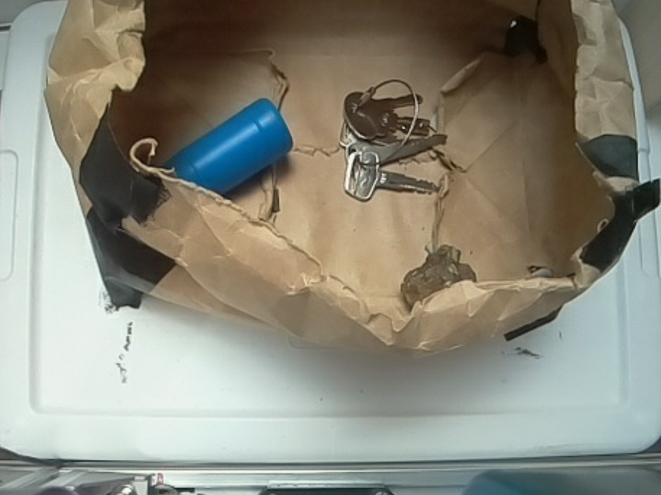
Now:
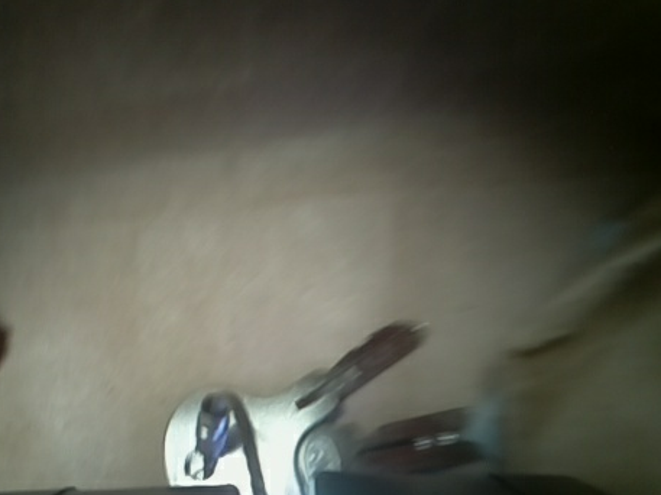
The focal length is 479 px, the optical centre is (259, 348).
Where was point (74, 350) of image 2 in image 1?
[313, 90]
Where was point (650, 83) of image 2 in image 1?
[487, 31]
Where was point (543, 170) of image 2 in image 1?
[454, 54]
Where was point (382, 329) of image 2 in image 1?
[406, 92]
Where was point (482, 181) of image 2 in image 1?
[437, 55]
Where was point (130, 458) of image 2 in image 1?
[330, 123]
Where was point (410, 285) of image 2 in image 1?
[415, 81]
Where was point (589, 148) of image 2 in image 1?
[468, 49]
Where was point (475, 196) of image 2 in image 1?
[435, 59]
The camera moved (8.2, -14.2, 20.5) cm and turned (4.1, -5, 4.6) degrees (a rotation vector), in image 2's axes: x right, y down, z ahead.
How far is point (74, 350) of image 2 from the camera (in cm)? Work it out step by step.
In image 1: (313, 90)
Lens distortion: small
Without the rotation = (313, 90) rotated by (-4.1, 5, -4.6) degrees = (334, 125)
Disparity in x = 334 - 74 = 260 px
Pixels from centre = 334 - 259 = 75 px
Depth = (focal length · move right - pixels from centre · move ahead) / disparity = (479 · 8.2 - 75 · 20.5) / 260 = (3927.8 - 1537.5) / 260 = 2390.3 / 260 = 9.2 cm
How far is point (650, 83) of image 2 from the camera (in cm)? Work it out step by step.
In image 1: (487, 31)
Lens distortion: too large to triangulate
Estimated depth ≈ 7.4 cm
